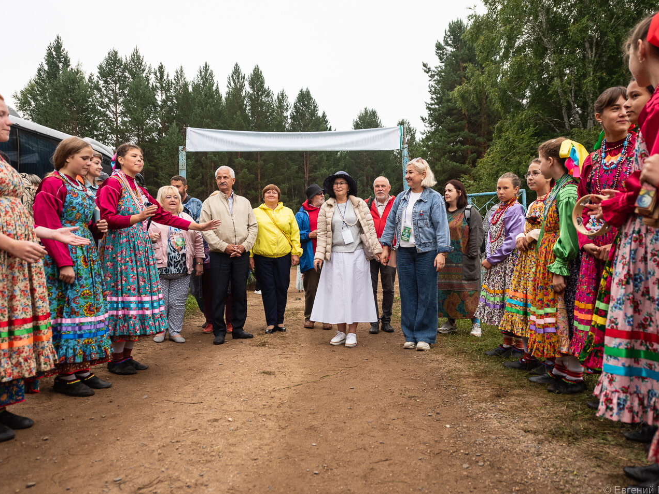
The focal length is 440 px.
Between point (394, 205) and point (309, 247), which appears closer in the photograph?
point (394, 205)

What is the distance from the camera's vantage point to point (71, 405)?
3.35 m

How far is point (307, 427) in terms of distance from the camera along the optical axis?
2841 mm

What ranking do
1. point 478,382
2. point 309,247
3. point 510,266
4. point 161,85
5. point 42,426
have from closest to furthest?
point 42,426 → point 478,382 → point 510,266 → point 309,247 → point 161,85

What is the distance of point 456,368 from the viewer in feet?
13.6

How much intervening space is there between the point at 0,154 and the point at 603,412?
3.74m

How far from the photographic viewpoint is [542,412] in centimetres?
286

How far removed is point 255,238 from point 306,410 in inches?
128

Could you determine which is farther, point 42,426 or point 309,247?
point 309,247

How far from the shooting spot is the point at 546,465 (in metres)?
2.15

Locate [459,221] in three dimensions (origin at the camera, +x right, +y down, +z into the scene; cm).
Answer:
(172, -34, 581)

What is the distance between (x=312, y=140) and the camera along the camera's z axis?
9.69 metres

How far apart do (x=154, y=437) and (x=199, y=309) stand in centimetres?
552

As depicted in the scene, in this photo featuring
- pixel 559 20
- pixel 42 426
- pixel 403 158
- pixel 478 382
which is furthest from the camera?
pixel 559 20

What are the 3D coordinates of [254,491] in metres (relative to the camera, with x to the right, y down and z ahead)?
(-0.34, 1.13, 2.06)

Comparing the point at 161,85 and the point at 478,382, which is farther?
the point at 161,85

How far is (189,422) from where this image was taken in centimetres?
295

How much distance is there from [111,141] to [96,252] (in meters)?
26.0

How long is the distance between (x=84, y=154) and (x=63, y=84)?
2667 centimetres

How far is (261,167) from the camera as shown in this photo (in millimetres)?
27624

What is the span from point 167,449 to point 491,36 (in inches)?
801

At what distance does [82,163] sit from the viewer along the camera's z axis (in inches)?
141

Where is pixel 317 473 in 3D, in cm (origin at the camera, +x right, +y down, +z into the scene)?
(-6, 113, 222)
